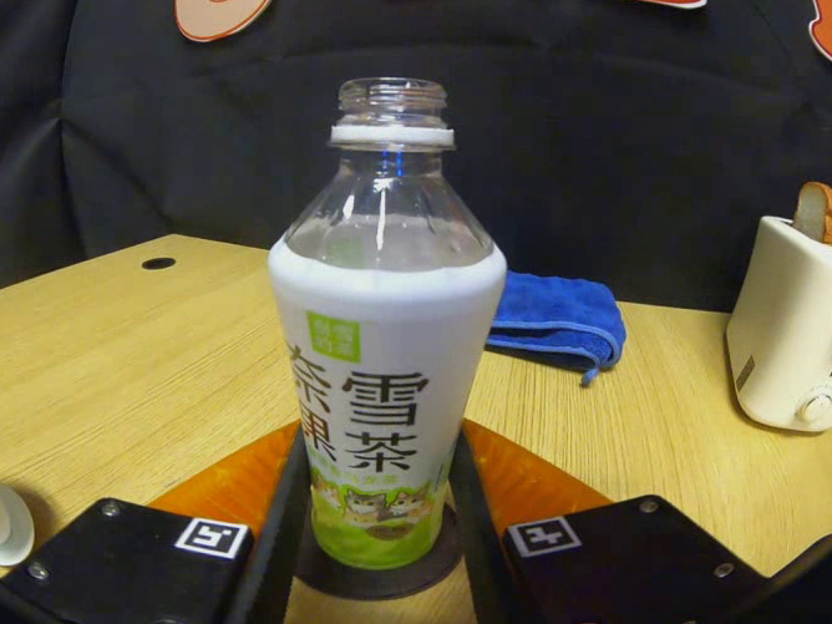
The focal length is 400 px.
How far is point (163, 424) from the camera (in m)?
0.195
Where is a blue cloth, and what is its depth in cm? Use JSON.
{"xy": [557, 318], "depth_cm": 27.0}
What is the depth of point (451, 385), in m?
0.077
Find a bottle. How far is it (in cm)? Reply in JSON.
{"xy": [386, 262], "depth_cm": 6.8}
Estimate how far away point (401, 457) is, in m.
0.080
